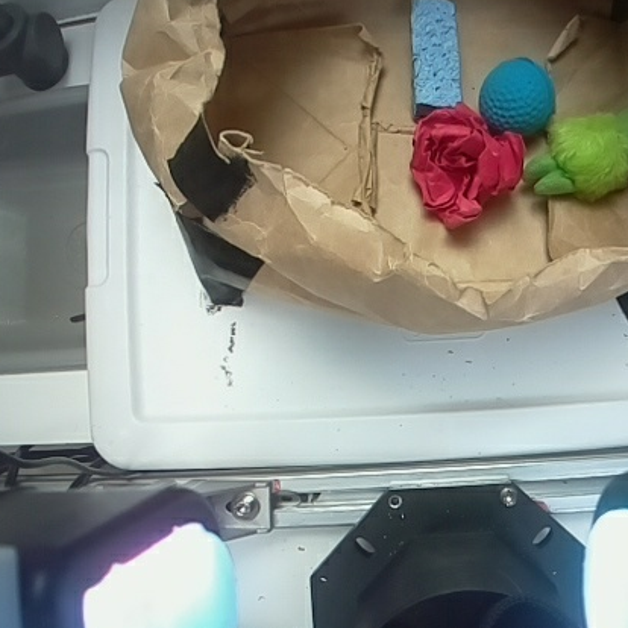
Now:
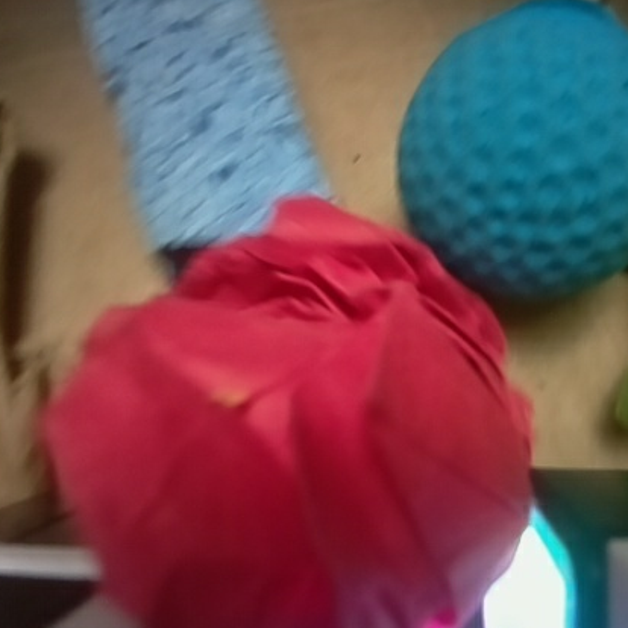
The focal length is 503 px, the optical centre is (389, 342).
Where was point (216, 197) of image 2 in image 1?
[433, 94]
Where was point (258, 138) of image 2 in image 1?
[447, 80]
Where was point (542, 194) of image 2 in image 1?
[506, 108]
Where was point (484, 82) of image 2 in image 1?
[501, 79]
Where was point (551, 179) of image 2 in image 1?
[508, 105]
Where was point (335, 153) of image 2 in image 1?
[467, 86]
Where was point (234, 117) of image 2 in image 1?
[443, 74]
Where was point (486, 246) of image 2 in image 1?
[493, 119]
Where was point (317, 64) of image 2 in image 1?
[470, 56]
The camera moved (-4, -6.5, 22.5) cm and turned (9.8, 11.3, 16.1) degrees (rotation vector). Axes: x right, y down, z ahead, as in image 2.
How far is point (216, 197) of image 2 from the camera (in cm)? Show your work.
Same point in image 1: (433, 94)
Lens distortion: small
Without the rotation = (433, 94) rotated by (-9.8, -11.3, -16.1) degrees = (279, 201)
Parallax in x = 279 - 216 = 63 px
Pixels from centre = 279 - 389 = -110 px
Depth = (focal length * move right - pixels from centre * move ahead) / parallax = (503 * (-4) - (-110) * 22.5) / 63 = (-2012 - (-2475)) / 63 = 463 / 63 = 7.3 cm
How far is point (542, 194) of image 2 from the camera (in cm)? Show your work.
Same point in image 1: (506, 108)
Lens distortion: small
Without the rotation = (506, 108) rotated by (-9.8, -11.3, -16.1) degrees = (350, 200)
Parallax in x = 350 - 542 = -192 px
Pixels from centre = 350 - 389 = -39 px
Depth = (focal length * move right - pixels from centre * move ahead) / parallax = (503 * (-4) - (-39) * 22.5) / (-192) = (-2012 - (-877.5)) / (-192) = -1134.5 / (-192) = 5.9 cm
